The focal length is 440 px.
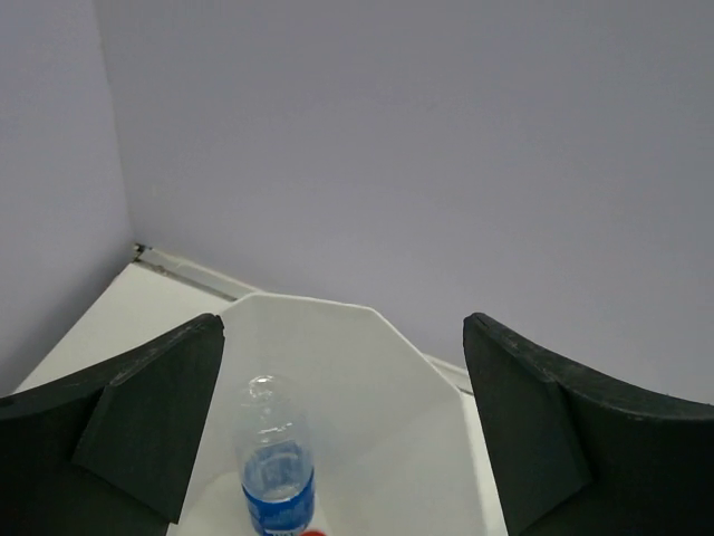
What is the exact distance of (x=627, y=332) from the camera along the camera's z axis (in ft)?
1.715

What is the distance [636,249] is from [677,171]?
0.298 ft

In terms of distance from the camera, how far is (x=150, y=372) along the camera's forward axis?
3.92 inches

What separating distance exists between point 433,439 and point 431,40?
31.2 centimetres

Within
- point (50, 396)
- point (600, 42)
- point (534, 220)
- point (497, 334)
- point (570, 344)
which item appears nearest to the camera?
point (50, 396)

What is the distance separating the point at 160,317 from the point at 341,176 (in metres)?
0.321

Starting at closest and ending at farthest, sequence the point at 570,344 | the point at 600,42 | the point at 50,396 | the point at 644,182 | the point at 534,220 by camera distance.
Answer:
the point at 50,396, the point at 600,42, the point at 644,182, the point at 534,220, the point at 570,344

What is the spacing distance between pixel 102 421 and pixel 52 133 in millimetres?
443

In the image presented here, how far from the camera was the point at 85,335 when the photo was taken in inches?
21.28

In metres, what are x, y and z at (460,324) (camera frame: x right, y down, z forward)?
(0.135, 0.068, 0.590)

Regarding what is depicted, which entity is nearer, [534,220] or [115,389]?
[115,389]

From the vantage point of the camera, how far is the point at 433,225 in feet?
1.594

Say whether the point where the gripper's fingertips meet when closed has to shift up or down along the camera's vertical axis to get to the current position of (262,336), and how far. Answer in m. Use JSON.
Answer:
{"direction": "down", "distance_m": 0.028}

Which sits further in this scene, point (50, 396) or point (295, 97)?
point (295, 97)

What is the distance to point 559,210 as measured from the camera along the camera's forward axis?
0.434 meters

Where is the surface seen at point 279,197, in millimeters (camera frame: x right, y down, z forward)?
(-95, -91, 513)

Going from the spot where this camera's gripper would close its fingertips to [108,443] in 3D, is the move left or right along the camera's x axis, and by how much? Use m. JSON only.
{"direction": "left", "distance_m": 0.043}

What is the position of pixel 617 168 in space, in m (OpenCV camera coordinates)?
(0.233, -0.096, 0.391)

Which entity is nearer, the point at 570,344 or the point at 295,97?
the point at 295,97

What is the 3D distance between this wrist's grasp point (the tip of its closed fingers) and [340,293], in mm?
454

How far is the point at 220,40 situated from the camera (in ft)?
1.313

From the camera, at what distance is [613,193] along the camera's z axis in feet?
1.340

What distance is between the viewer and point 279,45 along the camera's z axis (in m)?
0.390

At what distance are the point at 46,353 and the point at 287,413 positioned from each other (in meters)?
0.362

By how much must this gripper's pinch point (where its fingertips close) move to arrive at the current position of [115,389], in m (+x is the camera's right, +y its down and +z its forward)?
(-0.042, 0.006, -0.064)

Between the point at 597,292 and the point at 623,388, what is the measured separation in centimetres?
46.4

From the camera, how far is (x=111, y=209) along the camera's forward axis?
1.824ft
